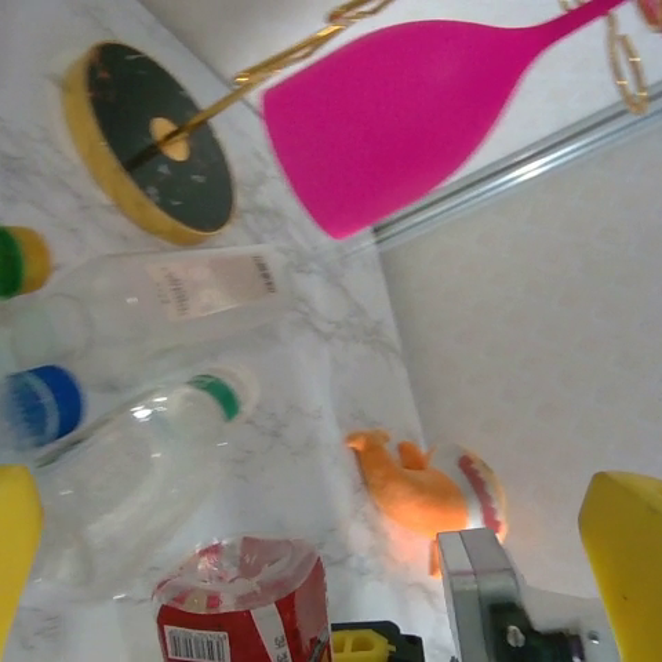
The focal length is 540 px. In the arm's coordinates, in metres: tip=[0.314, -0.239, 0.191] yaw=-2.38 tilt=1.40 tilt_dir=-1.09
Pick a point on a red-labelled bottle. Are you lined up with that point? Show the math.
Red-labelled bottle: pixel (239, 600)
Spot straight below the gripper: left of the image
Offset right in the image ≈ 0.075 m
Offset up in the image ≈ 0.010 m
Image right, in the arm's axes = (cos(yaw), sin(yaw)) = (cos(-2.38), sin(-2.38)) = (-0.724, -0.690)
Image up, in the arm's axes = (-sin(yaw), cos(yaw)) = (0.690, -0.724)
Move = offset right × image right + offset up × image up = 0.075 × (-0.724, -0.690) + 0.010 × (0.690, -0.724) = (-0.047, -0.059) m
New position = tip + move = (0.314, -0.239) + (-0.047, -0.059) = (0.267, -0.298) m
Distance to move = √((-0.047)² + (-0.059)²) = 0.075 m
Lined up (within 0.02 m)? 0.075 ≥ 0.02, so no
